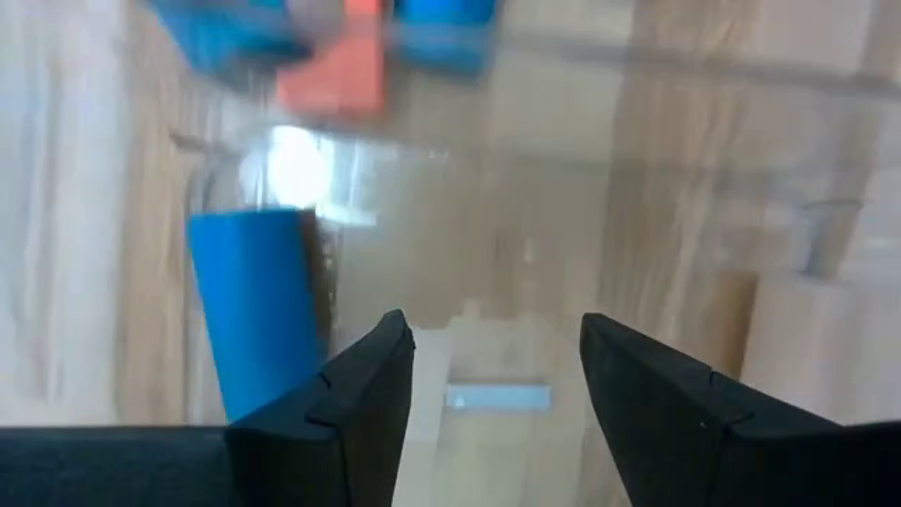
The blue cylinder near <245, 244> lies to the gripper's left.
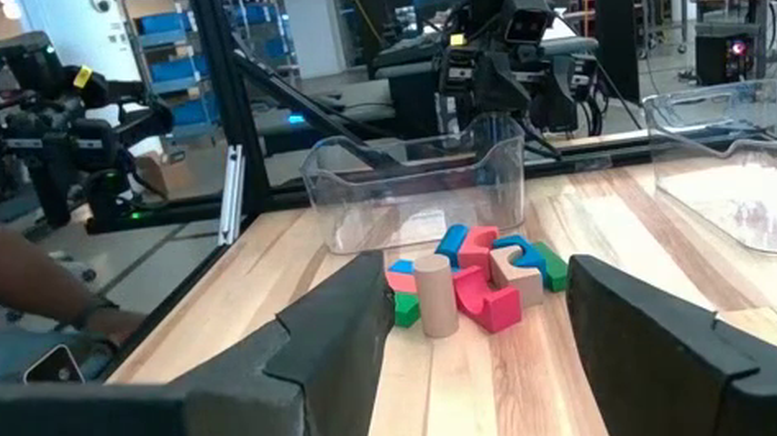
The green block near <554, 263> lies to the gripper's right.
